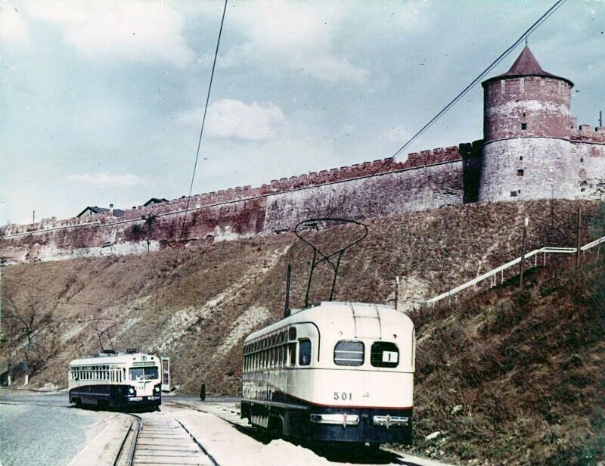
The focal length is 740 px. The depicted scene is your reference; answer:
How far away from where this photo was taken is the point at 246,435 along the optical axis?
19766 mm

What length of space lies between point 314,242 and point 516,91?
1752 cm

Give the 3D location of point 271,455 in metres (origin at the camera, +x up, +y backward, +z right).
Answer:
(-4.25, -14.09, -0.60)

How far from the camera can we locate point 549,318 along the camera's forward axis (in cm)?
1809

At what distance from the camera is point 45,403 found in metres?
36.8

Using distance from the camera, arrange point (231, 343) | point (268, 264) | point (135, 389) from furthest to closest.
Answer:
point (268, 264) → point (231, 343) → point (135, 389)

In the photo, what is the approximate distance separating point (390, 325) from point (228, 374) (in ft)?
89.8

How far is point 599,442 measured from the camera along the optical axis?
11922mm

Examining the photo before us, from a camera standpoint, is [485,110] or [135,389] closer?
[135,389]

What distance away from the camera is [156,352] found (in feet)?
157

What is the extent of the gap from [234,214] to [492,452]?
54.0 metres

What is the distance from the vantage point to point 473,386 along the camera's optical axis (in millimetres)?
17547

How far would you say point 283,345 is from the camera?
1669 centimetres

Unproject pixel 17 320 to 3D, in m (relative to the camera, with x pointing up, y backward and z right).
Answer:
(-7.48, -62.94, -24.37)

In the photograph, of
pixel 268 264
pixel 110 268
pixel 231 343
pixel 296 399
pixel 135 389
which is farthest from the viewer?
pixel 110 268

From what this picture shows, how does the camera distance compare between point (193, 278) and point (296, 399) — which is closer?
point (296, 399)

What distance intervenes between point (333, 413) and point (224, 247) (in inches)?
1932

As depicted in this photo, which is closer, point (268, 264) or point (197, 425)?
point (197, 425)

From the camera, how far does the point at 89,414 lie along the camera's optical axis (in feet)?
97.3

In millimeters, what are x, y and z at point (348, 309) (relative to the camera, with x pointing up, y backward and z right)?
(-1581, -15148, 943)

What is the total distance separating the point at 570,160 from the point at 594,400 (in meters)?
33.9

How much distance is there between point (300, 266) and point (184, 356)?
10050 millimetres

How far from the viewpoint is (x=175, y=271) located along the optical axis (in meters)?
62.1
